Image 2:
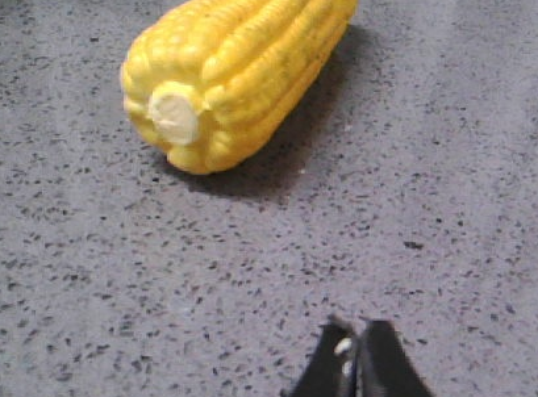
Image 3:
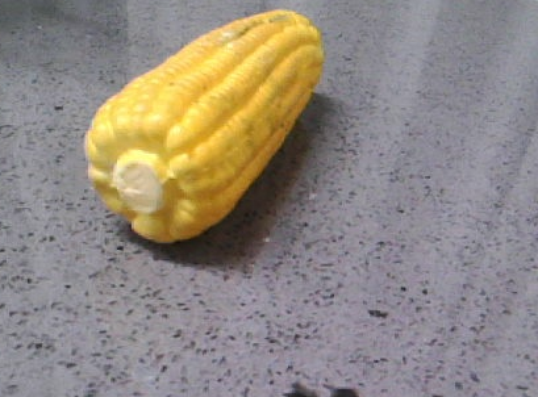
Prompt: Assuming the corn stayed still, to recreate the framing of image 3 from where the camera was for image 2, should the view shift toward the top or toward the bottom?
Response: Toward the top

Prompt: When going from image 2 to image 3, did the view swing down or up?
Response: Up

